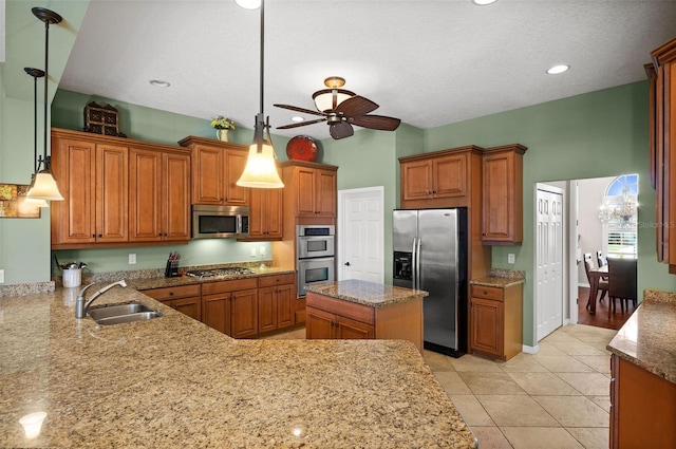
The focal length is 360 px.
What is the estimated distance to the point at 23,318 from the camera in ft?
7.36

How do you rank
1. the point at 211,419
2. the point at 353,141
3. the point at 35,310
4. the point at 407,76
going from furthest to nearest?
1. the point at 353,141
2. the point at 407,76
3. the point at 35,310
4. the point at 211,419

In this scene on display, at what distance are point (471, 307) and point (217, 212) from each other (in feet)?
10.7

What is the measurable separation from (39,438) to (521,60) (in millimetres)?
3668

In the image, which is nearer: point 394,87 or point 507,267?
point 394,87

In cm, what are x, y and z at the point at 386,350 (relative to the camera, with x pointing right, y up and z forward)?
(22, -58, 165)

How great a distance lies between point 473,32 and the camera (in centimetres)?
256

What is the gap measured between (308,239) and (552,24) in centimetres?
370

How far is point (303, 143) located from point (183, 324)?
3.74 meters

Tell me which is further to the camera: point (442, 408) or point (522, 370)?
point (522, 370)

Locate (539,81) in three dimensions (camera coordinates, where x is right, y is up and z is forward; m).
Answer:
(1.95, 1.38, 3.46)

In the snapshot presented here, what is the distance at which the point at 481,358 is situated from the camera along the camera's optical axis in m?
4.05

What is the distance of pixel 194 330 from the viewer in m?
1.98

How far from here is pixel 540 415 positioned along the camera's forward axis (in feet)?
9.32

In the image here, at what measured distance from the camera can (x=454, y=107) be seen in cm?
421

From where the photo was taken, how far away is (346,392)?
121 cm

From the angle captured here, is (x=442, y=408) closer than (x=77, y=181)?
Yes

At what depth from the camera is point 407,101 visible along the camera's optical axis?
4.01 m

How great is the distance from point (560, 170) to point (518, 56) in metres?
1.65

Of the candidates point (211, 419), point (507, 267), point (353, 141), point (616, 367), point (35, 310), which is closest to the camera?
point (211, 419)

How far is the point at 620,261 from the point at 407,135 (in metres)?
3.98

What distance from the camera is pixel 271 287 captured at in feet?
15.5

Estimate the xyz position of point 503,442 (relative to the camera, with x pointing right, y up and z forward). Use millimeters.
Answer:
(1158, -1525, 2504)
